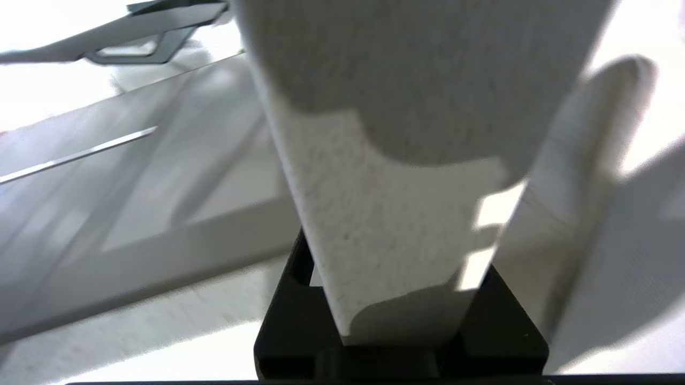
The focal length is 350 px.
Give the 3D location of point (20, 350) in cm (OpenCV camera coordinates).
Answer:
(-18.1, 8.7, 19.2)

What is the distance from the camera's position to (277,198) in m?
0.287

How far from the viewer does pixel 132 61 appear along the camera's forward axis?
2.148 ft

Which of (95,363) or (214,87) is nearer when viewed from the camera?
(95,363)

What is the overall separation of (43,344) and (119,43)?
60.3 centimetres

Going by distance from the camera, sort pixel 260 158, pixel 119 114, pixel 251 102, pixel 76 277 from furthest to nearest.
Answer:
pixel 119 114
pixel 251 102
pixel 260 158
pixel 76 277

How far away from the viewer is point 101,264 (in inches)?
10.82

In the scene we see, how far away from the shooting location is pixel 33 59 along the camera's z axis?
23.28 inches

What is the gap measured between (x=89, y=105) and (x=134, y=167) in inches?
20.83

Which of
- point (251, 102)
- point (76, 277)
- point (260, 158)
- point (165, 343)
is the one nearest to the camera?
point (165, 343)

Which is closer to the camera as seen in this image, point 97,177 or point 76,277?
point 76,277

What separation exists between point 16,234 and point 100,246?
147mm

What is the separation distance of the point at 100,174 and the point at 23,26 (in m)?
0.346

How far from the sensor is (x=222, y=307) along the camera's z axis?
0.581ft

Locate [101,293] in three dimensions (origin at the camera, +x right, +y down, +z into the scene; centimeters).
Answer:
(-17.5, 7.1, 24.7)

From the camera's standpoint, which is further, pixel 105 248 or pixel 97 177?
pixel 97 177

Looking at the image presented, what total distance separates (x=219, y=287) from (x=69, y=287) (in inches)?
6.41

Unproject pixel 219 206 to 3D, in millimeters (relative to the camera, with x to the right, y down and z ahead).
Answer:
(-108, 10, 299)

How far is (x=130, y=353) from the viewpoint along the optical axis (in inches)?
6.76

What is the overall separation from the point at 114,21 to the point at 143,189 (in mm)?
388

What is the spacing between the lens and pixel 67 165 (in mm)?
492

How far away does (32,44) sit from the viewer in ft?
1.851

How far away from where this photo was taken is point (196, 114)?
0.513m
